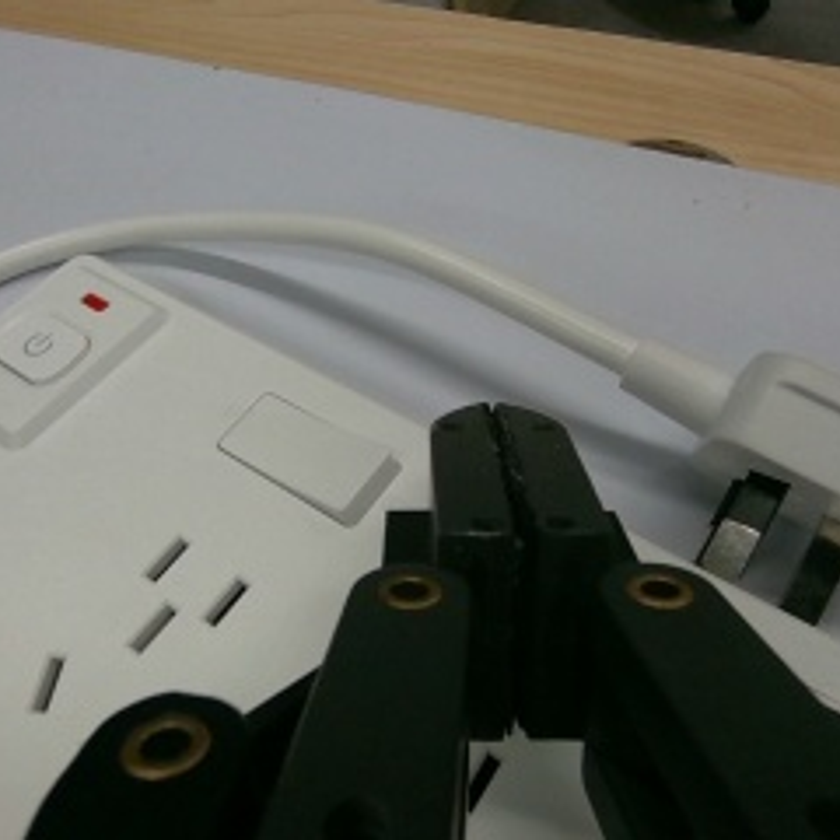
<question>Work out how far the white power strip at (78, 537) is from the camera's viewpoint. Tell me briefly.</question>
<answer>From the lens, the white power strip at (78, 537) is about 120 millimeters away.</answer>
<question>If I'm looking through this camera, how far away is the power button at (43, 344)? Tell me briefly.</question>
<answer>Relative to the camera, the power button at (43, 344) sits at a depth of 143 millimeters.</answer>
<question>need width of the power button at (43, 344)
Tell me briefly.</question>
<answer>The width of the power button at (43, 344) is 12 millimeters.</answer>
